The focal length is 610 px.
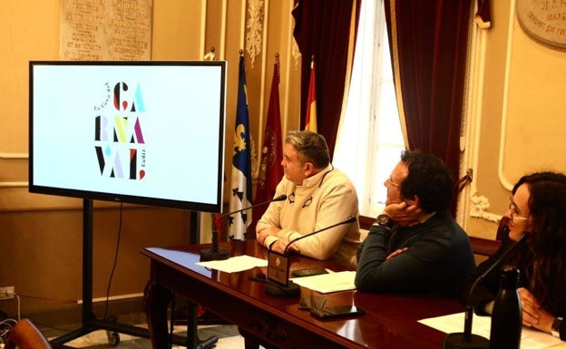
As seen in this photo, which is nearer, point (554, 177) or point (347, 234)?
point (554, 177)

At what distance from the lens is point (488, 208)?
9.55 feet

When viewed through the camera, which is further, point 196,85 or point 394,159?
point 394,159

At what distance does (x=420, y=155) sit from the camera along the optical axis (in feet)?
6.89

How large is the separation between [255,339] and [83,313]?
1.27m

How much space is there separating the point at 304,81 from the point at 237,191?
2.82ft

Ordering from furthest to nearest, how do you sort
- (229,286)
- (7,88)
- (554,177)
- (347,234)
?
(7,88), (347,234), (229,286), (554,177)

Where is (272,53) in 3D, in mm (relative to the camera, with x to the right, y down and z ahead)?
(-75, -869, 4375)

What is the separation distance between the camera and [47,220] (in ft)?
12.2

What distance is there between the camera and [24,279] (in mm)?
3666

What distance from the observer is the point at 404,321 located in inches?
66.6

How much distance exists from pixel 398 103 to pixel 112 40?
1.80 meters

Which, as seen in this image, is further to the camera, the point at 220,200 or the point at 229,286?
the point at 220,200

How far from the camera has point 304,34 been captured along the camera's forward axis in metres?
4.07

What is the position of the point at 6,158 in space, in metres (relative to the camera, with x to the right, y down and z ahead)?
(-1.60, -0.09, 3.54)

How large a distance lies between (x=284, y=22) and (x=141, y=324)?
2284 millimetres

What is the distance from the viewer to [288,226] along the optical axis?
295 centimetres

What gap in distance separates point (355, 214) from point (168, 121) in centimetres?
107

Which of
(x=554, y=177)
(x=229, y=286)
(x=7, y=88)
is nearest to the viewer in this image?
(x=554, y=177)

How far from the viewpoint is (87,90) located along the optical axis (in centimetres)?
326

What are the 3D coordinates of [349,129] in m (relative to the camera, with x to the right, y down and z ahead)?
(0.43, -0.30, 3.99)

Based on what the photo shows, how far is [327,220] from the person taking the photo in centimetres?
273

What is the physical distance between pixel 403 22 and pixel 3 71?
89.2 inches
